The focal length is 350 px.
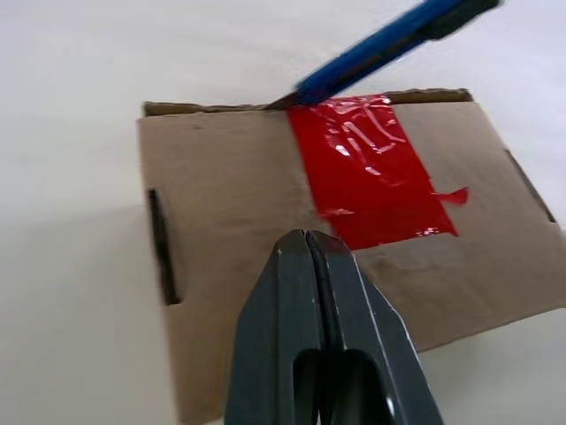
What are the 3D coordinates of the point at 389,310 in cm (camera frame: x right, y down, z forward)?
(2.0, 1.8, 6.4)

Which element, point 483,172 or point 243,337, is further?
point 483,172

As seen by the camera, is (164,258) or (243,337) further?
(164,258)

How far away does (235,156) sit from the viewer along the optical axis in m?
0.114

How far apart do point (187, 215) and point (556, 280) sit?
0.122 m

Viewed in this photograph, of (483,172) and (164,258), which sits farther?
(483,172)

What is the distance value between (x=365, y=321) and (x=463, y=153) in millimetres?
101

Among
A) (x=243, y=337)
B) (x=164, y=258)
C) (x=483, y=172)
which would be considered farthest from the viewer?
(x=483, y=172)

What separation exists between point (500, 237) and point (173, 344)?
11.1 cm

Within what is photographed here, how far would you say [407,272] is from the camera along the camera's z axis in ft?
0.345

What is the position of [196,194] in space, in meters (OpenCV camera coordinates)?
(-0.026, -0.006, 0.104)

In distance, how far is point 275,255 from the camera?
8.4 centimetres

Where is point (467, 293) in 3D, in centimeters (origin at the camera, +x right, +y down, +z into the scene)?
(5.7, 2.4, 10.6)

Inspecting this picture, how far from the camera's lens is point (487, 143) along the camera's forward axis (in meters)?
0.140

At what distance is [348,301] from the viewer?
0.065 metres

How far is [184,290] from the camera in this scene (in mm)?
90

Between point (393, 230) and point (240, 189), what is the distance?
0.050m

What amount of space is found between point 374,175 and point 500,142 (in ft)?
0.218

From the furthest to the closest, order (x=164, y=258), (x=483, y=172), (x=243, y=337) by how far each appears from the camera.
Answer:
(x=483, y=172), (x=164, y=258), (x=243, y=337)

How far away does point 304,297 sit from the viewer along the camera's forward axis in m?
0.065

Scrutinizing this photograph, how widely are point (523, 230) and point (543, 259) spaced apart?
12 mm

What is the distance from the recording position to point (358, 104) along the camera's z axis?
131mm

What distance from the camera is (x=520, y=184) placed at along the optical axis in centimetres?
13.4
